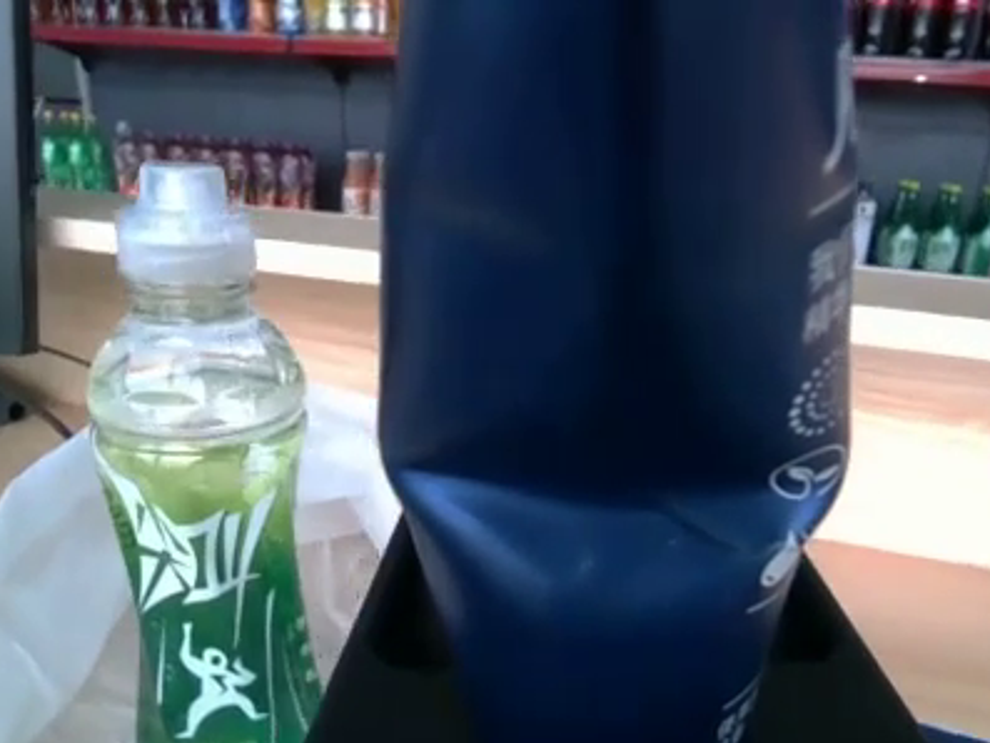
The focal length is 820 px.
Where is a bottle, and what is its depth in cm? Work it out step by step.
Location: (195, 390)
Edge pixels: (105, 495), (295, 485)
Span in pixels = √((295 − 105)² + (495 − 485)²) = 190 px
True span ≈ 5.6 cm
Depth = focal length × true span / span in pixels = 820 × 5.6 / 190 = 24.2 cm
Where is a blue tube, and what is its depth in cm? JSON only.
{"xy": [614, 400], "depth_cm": 5.2}
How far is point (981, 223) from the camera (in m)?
1.69
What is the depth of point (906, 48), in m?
1.65
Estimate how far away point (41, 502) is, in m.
0.32
